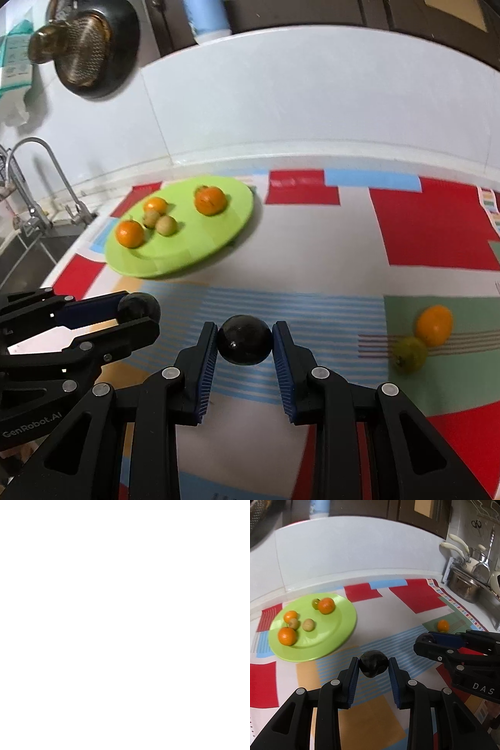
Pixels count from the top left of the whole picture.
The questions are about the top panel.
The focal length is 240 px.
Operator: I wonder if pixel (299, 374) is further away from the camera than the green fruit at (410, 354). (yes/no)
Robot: no
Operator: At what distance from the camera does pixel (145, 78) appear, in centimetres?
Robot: 29.2 centimetres
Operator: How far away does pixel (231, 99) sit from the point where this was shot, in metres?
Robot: 0.307 metres
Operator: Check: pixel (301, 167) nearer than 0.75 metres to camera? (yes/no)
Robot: yes
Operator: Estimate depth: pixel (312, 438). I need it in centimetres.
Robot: 11.4 centimetres
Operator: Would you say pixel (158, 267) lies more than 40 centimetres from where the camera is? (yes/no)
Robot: no
